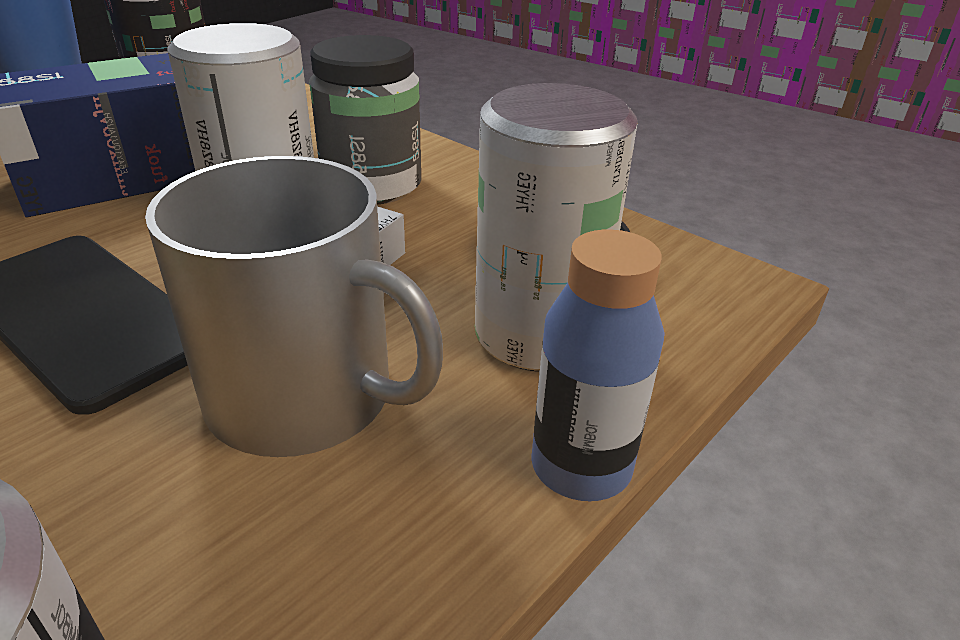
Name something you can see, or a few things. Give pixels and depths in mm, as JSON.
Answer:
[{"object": "can", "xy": [241, 92], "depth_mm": 390}]

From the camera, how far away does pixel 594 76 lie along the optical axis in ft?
10.42

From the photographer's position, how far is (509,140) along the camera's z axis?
0.903 ft

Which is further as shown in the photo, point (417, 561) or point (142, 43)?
point (142, 43)

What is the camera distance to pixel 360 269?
10.15 inches

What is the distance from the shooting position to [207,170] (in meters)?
0.29

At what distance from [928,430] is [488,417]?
140.6 centimetres

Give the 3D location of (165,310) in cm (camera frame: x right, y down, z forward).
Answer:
(-16.3, -0.5, 36.1)

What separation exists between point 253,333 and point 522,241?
0.12 m

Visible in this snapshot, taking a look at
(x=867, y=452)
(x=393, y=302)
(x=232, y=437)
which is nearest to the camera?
(x=232, y=437)

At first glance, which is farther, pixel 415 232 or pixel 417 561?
pixel 415 232

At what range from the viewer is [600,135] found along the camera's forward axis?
0.27 metres

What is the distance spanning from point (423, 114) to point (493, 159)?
8.420 ft

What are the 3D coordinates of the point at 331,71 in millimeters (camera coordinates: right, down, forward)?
(-91, -152, 426)

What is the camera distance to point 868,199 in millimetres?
2224

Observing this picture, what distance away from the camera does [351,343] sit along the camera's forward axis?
27.7 cm

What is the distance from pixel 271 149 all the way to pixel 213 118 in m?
0.04

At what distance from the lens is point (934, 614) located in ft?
3.51
